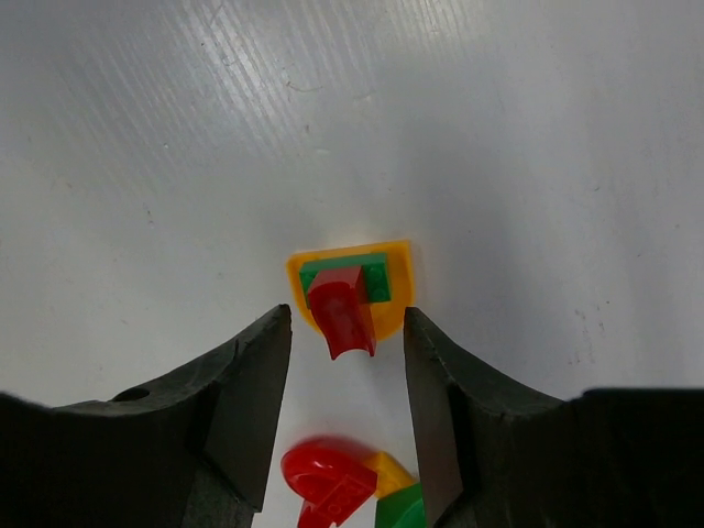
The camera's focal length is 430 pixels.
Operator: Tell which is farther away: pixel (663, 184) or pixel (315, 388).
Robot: Pixel (315, 388).
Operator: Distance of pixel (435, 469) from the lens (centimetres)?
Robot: 8.2cm.
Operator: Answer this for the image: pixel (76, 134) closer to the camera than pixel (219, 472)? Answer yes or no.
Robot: No.
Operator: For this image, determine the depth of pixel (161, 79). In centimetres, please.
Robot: 15.2cm.
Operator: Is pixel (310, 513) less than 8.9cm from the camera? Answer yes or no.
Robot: No.
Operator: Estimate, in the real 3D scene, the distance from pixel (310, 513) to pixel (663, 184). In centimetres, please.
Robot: 20.7cm.
